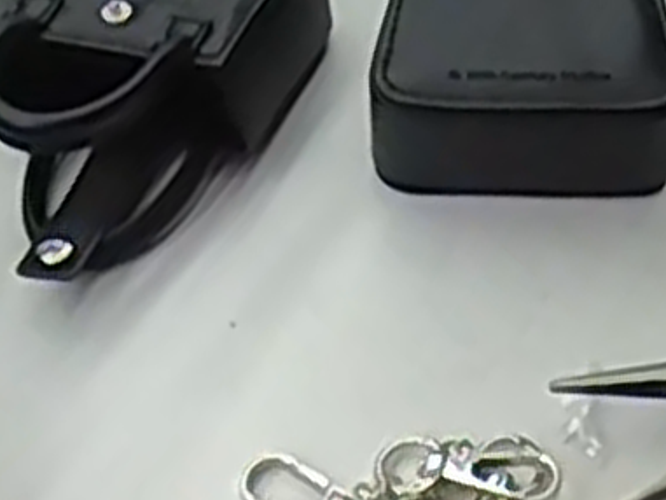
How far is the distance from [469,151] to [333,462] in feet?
0.27

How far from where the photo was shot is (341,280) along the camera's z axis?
0.33 meters

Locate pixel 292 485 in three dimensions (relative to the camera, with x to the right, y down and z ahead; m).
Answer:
(-0.008, 0.051, 0.297)

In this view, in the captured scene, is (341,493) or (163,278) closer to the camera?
(341,493)

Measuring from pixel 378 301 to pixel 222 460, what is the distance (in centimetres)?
5.4

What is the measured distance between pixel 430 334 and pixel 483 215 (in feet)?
0.12

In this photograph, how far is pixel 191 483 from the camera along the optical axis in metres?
0.30

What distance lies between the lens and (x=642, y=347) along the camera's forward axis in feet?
1.03

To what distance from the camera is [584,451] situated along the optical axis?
11.88 inches

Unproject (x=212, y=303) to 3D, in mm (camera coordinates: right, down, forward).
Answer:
(-29, 13, 334)

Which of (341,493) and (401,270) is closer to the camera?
(341,493)

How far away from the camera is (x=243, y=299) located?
0.33 meters

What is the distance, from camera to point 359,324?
12.82 inches

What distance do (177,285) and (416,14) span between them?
3.51 inches

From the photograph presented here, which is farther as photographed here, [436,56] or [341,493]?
[436,56]

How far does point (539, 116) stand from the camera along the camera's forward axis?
0.32m

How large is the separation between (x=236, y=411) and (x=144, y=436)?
21mm

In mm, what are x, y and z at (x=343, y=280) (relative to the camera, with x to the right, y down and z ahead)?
(3, 7, 333)

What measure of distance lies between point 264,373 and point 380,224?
0.05 m

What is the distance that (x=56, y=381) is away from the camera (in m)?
0.32

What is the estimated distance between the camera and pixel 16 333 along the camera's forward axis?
0.33m
